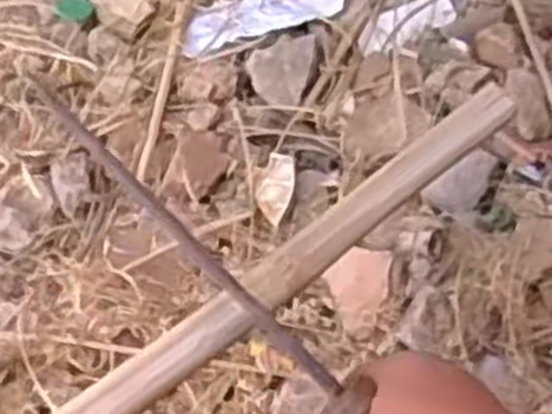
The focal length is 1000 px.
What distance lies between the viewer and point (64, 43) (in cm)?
109.3

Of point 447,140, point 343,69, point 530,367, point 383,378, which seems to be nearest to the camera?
point 383,378

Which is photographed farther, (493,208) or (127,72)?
(127,72)

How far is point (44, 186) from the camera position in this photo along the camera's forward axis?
96.9 centimetres

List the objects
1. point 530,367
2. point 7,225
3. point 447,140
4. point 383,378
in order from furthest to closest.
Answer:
point 7,225 > point 530,367 > point 447,140 > point 383,378

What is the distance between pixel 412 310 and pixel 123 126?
0.36m

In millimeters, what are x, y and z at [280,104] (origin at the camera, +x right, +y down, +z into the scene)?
(4, -105, 1023)

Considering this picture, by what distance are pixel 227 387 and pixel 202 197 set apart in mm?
199

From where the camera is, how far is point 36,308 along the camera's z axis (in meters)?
0.87

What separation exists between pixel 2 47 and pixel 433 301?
563 mm

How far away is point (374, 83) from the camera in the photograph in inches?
40.97

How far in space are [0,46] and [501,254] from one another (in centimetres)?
58.9

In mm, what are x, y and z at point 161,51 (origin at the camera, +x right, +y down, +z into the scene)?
(-126, -170, 1086)

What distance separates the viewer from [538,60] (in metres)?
1.02

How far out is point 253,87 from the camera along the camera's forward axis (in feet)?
3.40

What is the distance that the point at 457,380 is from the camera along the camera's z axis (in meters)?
0.43

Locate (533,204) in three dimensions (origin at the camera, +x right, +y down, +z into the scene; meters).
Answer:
(0.239, -0.003, 0.937)

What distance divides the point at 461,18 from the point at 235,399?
1.585 feet

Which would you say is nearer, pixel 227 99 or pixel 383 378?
pixel 383 378

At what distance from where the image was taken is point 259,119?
1011 mm

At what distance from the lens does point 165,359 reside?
0.47m

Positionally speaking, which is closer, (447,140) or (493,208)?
(447,140)

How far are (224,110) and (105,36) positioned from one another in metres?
0.18
